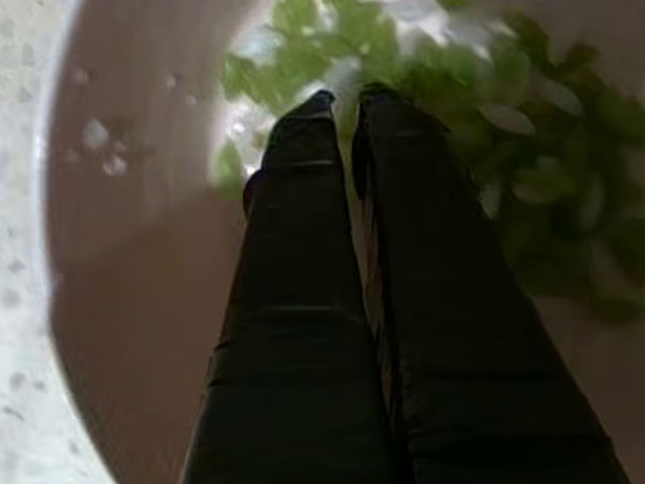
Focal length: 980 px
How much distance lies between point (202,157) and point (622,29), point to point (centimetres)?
6.4
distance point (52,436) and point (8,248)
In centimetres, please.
3.2
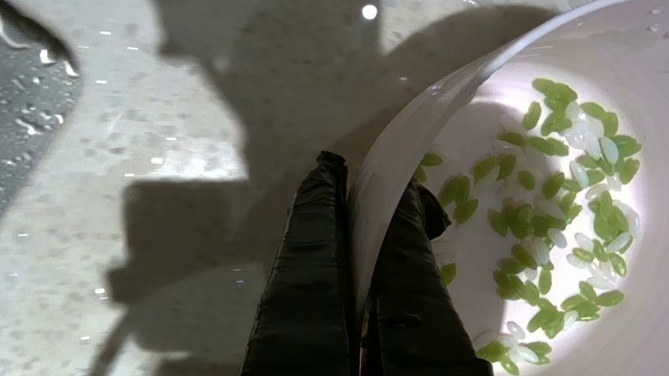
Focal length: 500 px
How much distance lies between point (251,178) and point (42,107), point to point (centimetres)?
6.9
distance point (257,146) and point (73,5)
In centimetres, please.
7.0
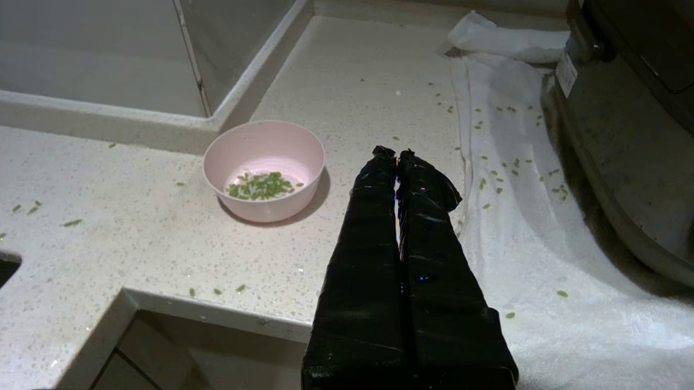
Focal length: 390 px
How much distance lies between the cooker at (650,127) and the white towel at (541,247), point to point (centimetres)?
13.7
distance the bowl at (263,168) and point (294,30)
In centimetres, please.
32.3
